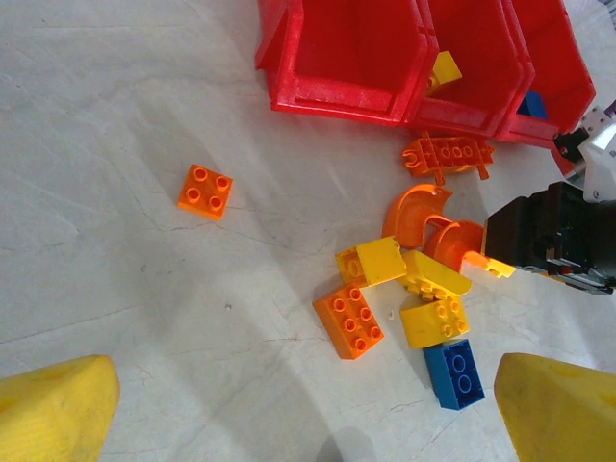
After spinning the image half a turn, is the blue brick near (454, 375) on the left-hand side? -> Yes
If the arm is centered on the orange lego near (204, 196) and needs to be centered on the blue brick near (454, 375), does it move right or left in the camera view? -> Right
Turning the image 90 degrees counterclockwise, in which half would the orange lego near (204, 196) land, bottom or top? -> Bottom
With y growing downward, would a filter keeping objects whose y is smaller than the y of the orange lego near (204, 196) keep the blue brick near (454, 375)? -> No
